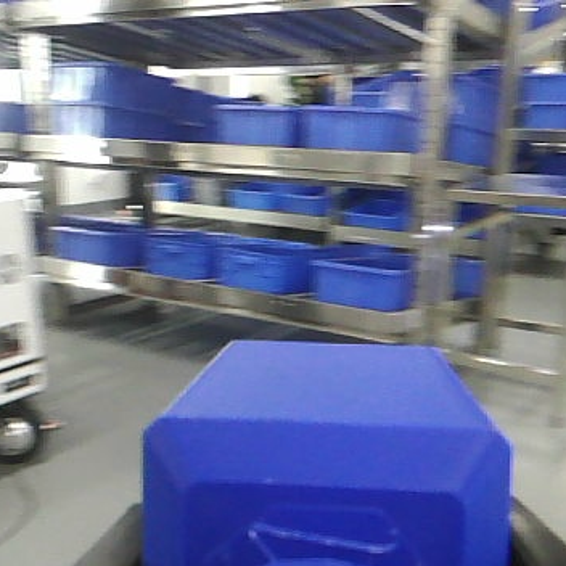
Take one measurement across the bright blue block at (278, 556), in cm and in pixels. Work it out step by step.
True size ≈ 4.7 cm
Opposite edges: (143, 554), (506, 561)
Apparent size = √((506 − 143)² + (561 − 554)²) = 363 px
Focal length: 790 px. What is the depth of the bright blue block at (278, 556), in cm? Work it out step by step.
Depth = focal length × true size / apparent size = 790 × 4.7 / 363 = 10.2 cm
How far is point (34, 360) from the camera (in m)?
2.408
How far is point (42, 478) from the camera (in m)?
2.366
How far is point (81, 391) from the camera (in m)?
3.083
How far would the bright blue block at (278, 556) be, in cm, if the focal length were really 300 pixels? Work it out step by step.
Depth = focal length × true size / apparent size = 300 × 4.7 / 363 = 3.9 cm
